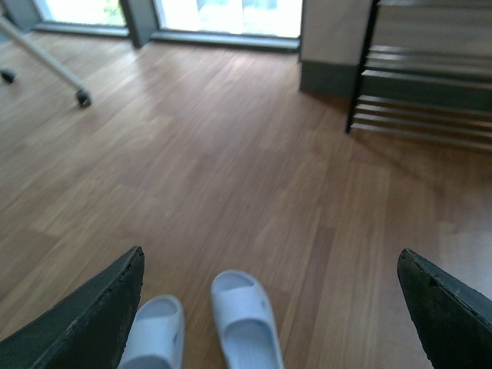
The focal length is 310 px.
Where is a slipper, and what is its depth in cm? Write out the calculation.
Pixel: (243, 313)
Endpoints: (216, 327), (273, 316)
Size in the image = sqrt((273 - 216)**2 + (327 - 316)**2) = 58 px
Real size ~ 9.8 cm
Distance = focal length * real size / size in the image = 310 * 9.8 / 58 = 52.4 cm
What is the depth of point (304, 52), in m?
1.043
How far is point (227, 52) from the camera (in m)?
1.469
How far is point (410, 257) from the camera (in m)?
0.093
